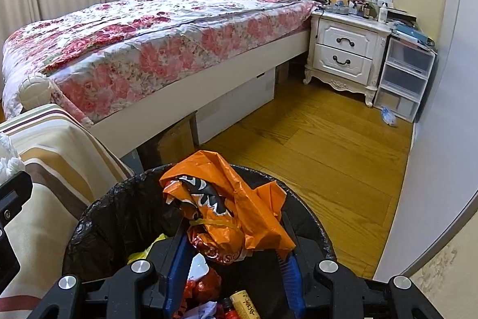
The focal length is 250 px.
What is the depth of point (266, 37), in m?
1.179
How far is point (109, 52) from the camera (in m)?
0.615
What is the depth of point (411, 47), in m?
1.160
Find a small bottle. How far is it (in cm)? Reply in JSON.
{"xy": [236, 318], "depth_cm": 26.8}
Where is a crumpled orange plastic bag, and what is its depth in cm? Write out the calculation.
Location: (224, 204)
Edge pixels: (188, 236), (275, 182)
Apparent size = √((275 − 188)² + (236 − 182)²) = 102 px
True size ≈ 4.3 cm
Distance = focal length × true size / apparent size = 250 × 4.3 / 102 = 10.5 cm
